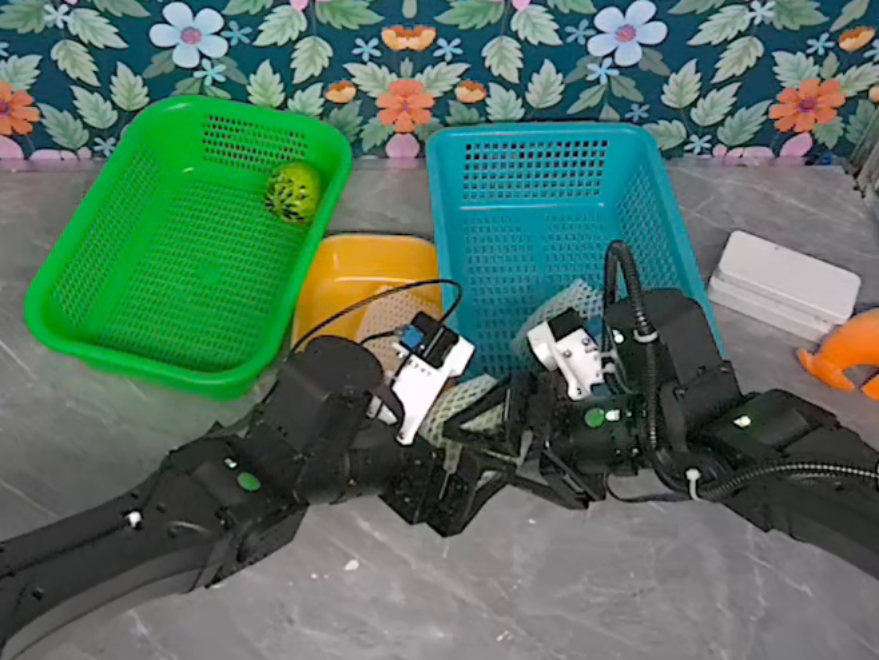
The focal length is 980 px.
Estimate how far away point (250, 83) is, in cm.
117.1
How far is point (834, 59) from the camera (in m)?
1.15
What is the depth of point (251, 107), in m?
1.19
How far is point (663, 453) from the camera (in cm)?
65.4
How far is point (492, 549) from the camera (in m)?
0.92
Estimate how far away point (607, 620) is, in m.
0.88
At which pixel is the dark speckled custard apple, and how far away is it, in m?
(291, 194), 1.111 m
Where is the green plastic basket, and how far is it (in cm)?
(178, 270), 111.7 cm
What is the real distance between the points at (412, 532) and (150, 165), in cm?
53.1
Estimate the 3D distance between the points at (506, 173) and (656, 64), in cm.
22.0
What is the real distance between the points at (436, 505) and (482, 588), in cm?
21.2
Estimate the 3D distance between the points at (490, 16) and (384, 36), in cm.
12.4
